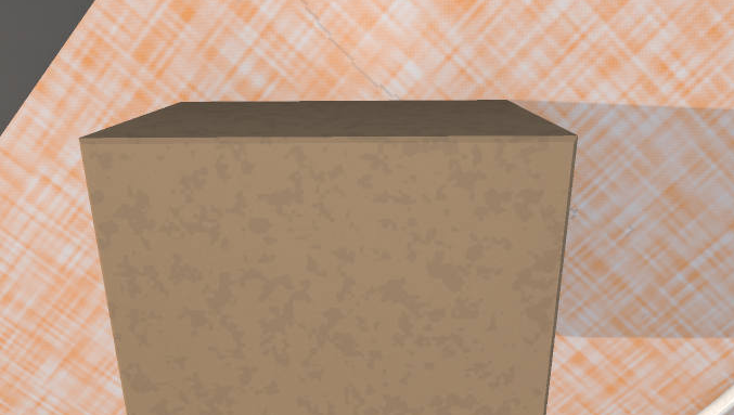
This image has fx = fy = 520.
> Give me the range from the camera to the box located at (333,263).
8.4 centimetres.
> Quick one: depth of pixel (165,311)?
8.7 centimetres.
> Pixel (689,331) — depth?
13.8 centimetres.
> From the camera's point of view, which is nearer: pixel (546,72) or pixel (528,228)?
Pixel (528,228).
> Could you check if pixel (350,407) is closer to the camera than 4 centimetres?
No.
